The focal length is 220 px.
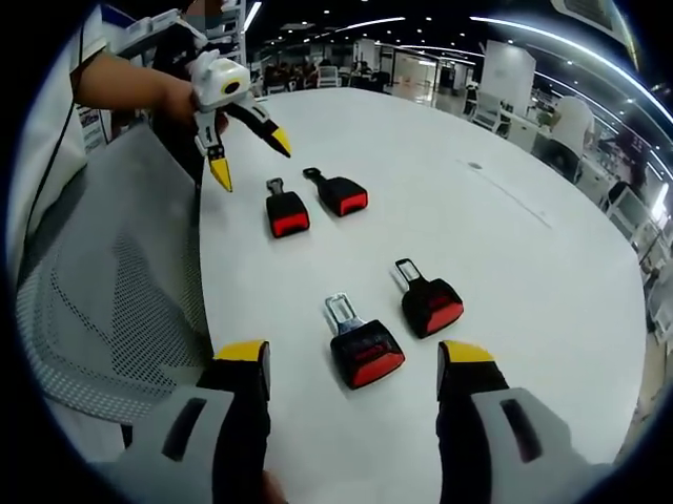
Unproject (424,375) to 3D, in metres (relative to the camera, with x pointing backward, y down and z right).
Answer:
(-0.174, 0.113, 0.075)

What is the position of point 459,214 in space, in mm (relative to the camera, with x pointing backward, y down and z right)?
(-355, -67, 206)

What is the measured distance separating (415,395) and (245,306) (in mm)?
192

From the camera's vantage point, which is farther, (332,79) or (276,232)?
(332,79)

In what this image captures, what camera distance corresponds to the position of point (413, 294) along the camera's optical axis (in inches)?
8.21

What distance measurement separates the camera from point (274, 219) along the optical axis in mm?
273

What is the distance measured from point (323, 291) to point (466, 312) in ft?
0.54

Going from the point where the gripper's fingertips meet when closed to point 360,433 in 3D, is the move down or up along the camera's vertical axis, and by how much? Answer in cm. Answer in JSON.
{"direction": "down", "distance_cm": 8.6}

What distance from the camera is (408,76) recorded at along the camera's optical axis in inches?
158.85

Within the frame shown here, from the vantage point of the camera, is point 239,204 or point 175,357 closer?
point 175,357

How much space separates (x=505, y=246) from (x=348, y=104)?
37.62 inches

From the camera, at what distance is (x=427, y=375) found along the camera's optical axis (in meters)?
0.17

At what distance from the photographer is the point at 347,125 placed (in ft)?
2.13

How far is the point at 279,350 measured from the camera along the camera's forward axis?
0.621 ft

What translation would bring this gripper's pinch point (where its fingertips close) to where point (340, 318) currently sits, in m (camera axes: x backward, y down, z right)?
(-0.087, 0.003, -0.007)

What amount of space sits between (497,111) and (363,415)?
3.66m

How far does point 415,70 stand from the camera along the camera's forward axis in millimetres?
3894

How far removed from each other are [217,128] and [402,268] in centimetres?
31.4

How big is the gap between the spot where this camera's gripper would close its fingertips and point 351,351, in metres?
0.04

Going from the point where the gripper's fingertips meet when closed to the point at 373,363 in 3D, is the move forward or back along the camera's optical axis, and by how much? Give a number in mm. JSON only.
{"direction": "forward", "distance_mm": 34}

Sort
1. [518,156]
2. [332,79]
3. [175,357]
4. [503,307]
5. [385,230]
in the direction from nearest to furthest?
1. [175,357]
2. [503,307]
3. [385,230]
4. [518,156]
5. [332,79]

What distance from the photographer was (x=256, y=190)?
0.38 m

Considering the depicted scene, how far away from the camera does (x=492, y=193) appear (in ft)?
1.41

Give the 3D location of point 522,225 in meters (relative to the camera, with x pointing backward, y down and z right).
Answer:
(-0.352, -0.057, 0.372)

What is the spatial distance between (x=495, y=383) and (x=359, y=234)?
0.26 meters

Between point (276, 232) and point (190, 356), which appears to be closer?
point (190, 356)

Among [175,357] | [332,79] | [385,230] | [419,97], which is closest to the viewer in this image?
[175,357]
